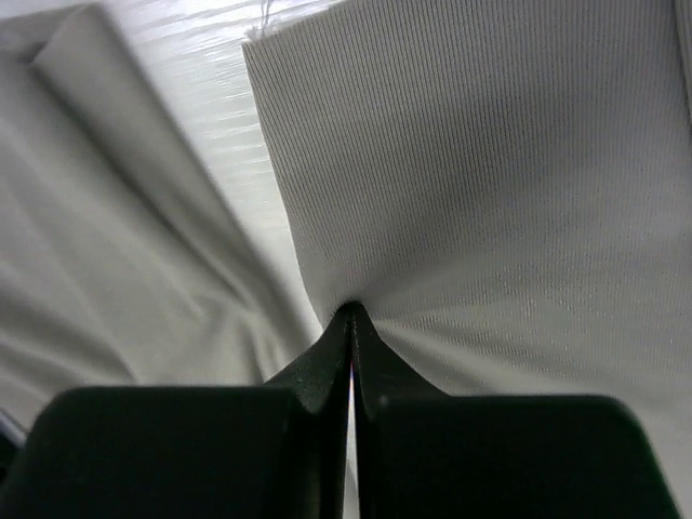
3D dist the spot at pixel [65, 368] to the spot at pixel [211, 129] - 5.6 in
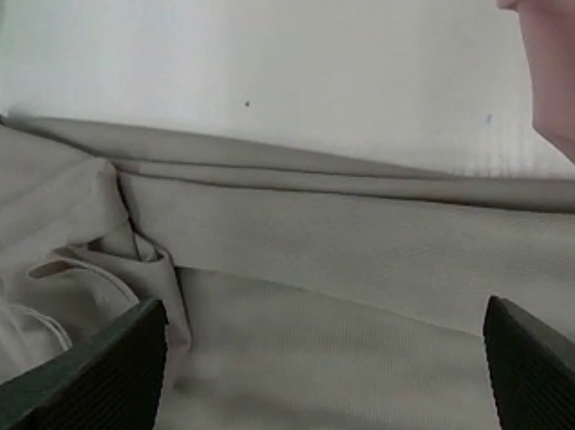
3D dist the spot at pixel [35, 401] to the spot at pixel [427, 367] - 9.2 in
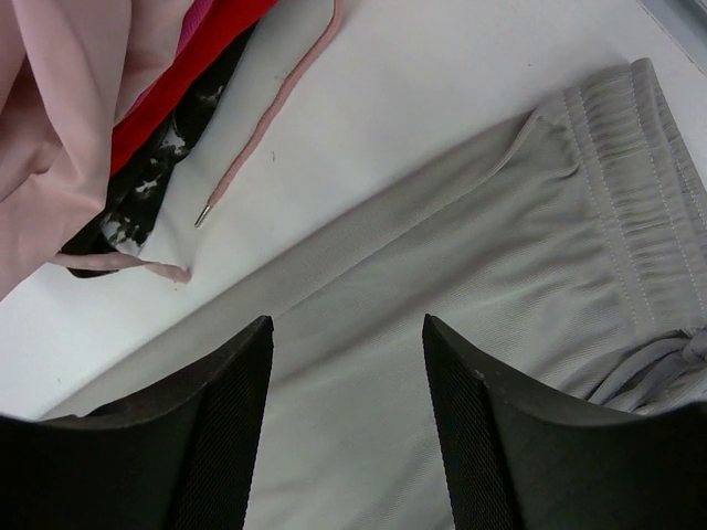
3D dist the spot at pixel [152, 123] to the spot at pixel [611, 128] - 8.6 in
